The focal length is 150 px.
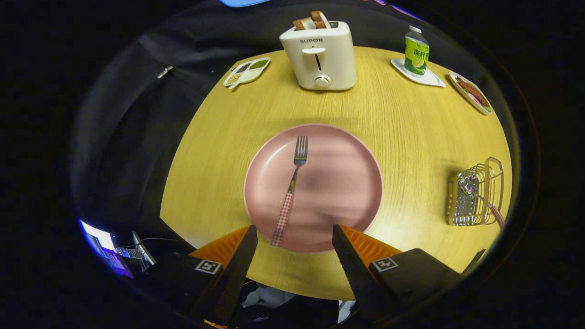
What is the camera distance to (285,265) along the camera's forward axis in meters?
0.20

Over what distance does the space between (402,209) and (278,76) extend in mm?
456

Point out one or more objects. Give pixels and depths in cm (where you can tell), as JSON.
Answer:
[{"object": "food plate", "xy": [471, 92]}, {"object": "divided dish", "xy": [247, 71], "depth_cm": 41.2}, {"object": "white toaster", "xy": [320, 57], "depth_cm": 19.5}, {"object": "green bottle", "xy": [416, 52]}, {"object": "wire cutlery holder", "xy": [476, 193]}, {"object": "pink plate", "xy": [339, 158], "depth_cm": 22.4}]

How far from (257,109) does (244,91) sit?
12.9 centimetres

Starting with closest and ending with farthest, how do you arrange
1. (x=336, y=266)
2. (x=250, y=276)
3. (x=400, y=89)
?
1. (x=336, y=266)
2. (x=250, y=276)
3. (x=400, y=89)

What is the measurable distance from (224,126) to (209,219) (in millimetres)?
248

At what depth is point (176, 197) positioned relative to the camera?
32.0 cm

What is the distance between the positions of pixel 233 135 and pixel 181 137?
624 mm

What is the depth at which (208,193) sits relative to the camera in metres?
0.28

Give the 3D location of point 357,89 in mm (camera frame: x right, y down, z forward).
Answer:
(137, -184, 273)

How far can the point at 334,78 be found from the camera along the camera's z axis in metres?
0.24

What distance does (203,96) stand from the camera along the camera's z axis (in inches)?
28.17

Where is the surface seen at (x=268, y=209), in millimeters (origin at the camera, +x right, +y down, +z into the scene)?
(-36, 79, 226)

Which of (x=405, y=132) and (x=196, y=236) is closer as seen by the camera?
(x=405, y=132)

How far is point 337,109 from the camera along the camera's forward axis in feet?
0.87

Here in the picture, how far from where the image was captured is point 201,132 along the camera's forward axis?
371 millimetres

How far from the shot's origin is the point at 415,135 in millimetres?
199

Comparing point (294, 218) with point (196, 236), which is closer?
point (294, 218)
